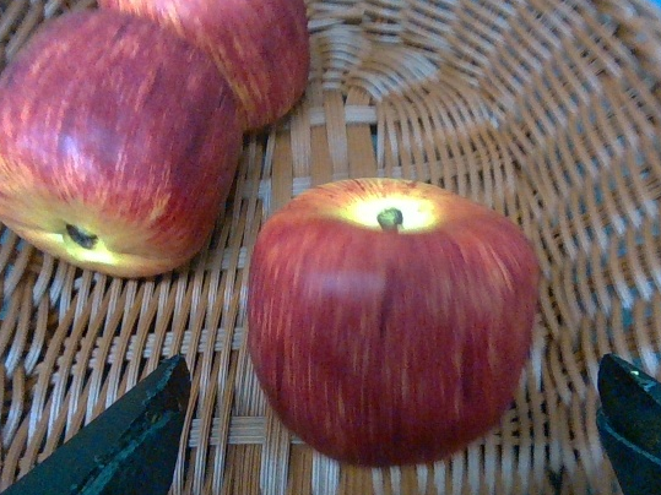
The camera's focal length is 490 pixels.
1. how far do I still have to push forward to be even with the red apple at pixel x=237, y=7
8.8 cm
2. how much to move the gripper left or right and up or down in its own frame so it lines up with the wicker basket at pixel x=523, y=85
right: 6.3 cm; up: 3.4 cm
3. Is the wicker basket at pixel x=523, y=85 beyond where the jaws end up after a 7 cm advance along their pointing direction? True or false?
true
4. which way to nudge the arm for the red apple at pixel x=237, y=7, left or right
left
